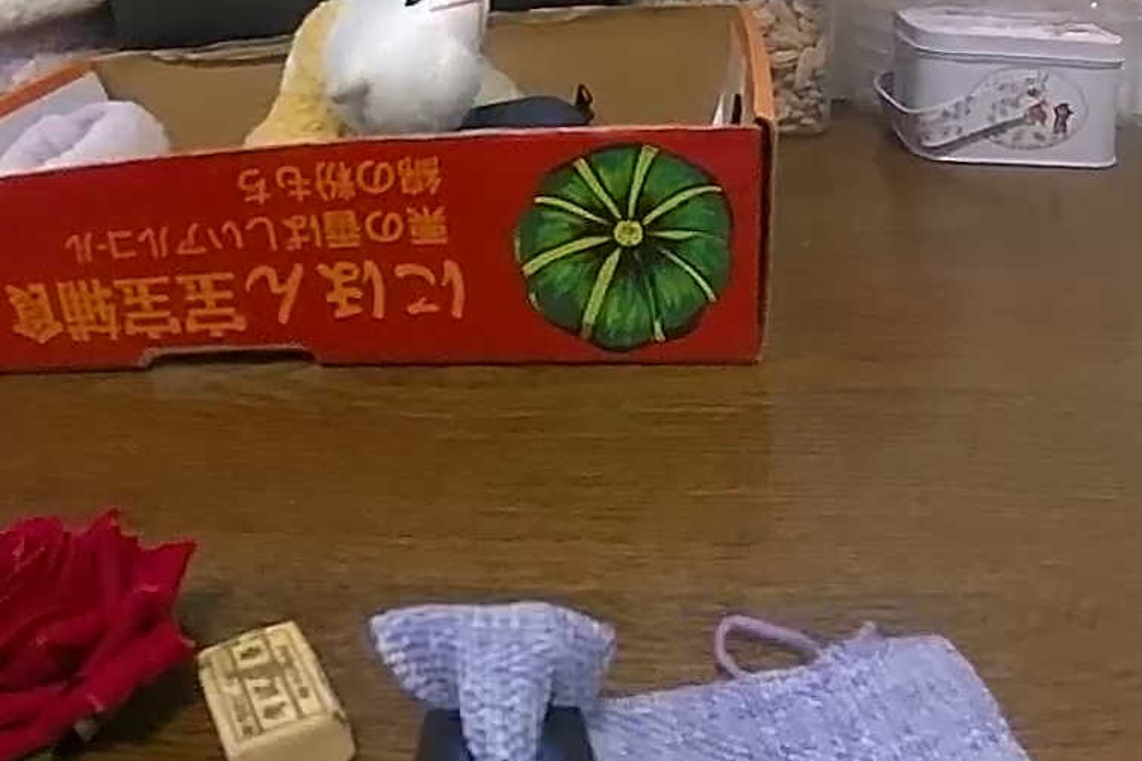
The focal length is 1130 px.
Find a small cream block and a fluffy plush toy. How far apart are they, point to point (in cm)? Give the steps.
Small cream block: at (273, 707), depth ≈ 19.2 cm
Fluffy plush toy: at (383, 59), depth ≈ 33.9 cm
Gap across the image ≈ 17.2 cm
Depth gap = 33.9 − 19.2 = 14.7 cm
Total distance = √(gap across the image² + depth gap²) = √(17.2² + 14.7²) = 22.6 cm
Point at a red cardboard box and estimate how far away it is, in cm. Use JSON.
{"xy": [610, 244], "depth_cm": 29.8}
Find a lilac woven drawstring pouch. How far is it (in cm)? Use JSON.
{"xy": [887, 720], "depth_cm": 16.4}
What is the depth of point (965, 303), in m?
0.339
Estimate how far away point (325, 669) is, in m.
0.220
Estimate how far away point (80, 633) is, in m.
0.190
